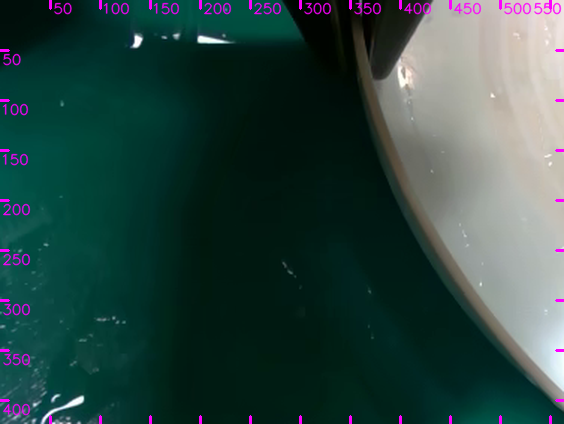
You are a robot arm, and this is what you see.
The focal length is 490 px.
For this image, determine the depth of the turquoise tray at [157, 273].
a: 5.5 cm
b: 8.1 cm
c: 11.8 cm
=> b
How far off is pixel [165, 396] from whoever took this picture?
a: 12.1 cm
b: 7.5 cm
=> b
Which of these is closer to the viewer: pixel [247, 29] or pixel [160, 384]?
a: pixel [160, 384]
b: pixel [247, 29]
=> a
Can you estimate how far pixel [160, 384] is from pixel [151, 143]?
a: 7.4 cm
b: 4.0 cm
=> b
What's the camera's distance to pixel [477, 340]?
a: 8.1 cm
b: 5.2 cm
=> a
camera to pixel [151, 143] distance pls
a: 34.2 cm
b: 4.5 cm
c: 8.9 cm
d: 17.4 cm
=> c
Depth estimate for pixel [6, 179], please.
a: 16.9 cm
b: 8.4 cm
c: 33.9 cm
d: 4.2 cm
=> b
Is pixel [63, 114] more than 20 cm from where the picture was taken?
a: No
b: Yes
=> a
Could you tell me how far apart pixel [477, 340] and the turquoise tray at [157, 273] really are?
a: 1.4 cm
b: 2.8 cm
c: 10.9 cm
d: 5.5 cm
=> d
